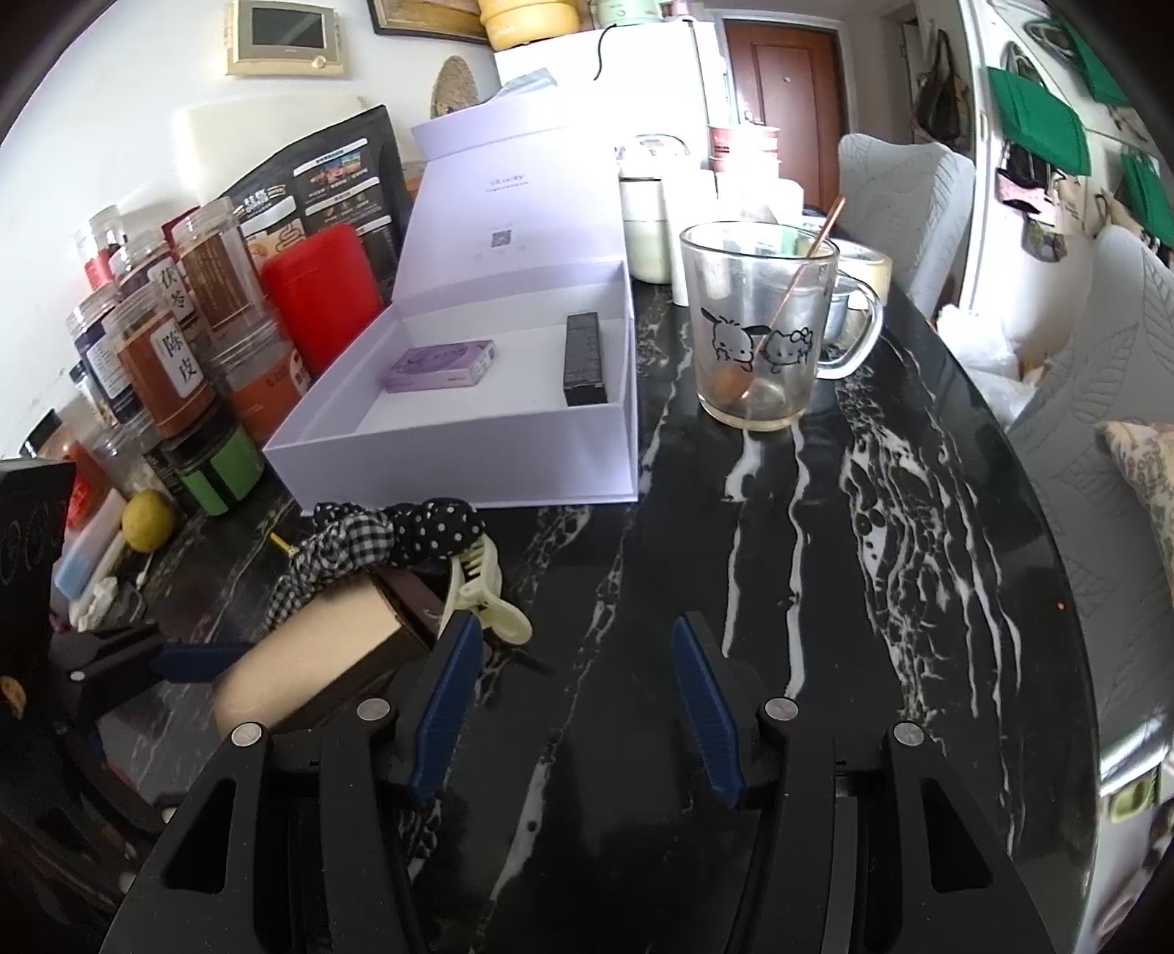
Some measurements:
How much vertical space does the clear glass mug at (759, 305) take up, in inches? 4.3 inches
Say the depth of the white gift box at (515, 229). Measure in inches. 14.1 inches
